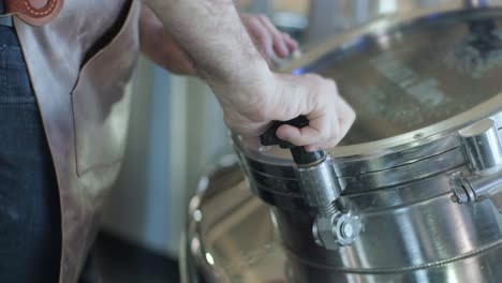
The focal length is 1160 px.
i need the depth for the metal clamp at <319, 190>
(Unit: m)

Roughly 1.21m.

Which is closer to where the photo was taken from, the point at <349, 193> or the point at <418, 38>?

The point at <349, 193>.

I want to know how far the black handle is from the camera. (Unit: m)

Roughly 1.22m.

What is the depth value of the point at <40, 152> (m)?

Roughly 1.34m.

0.9m — is the point at <10, 162> closer than that to the camera?

No.

how far apart the metal clamp at <319, 190> and the black handle at <285, 145>
(Unit: m)

Roughly 0.06m.

